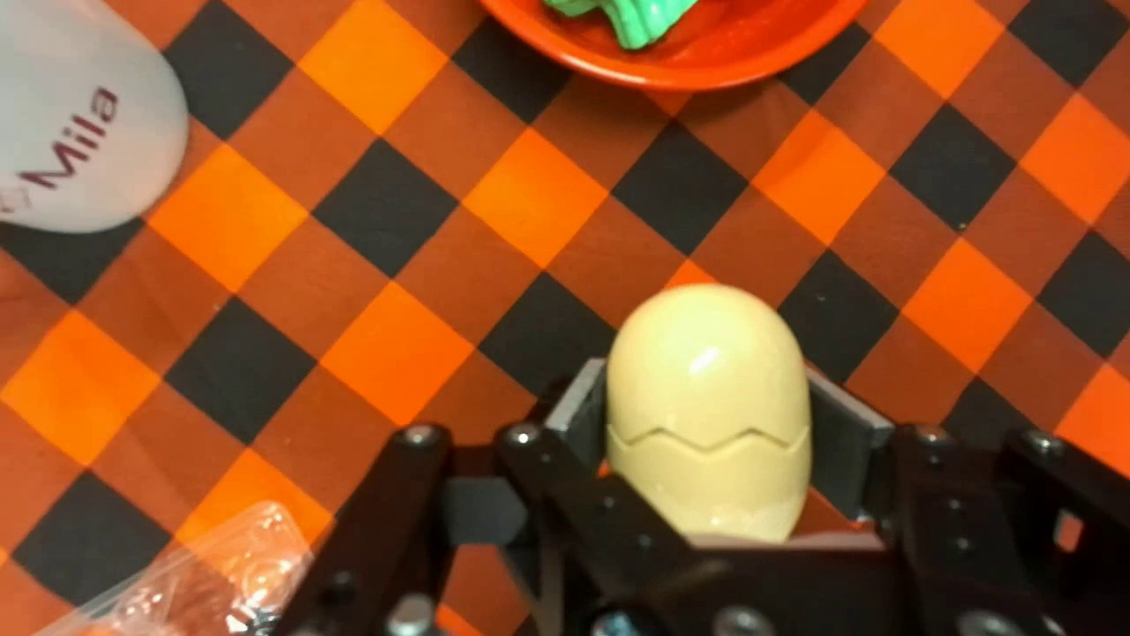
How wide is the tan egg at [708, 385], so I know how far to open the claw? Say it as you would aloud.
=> Two inches
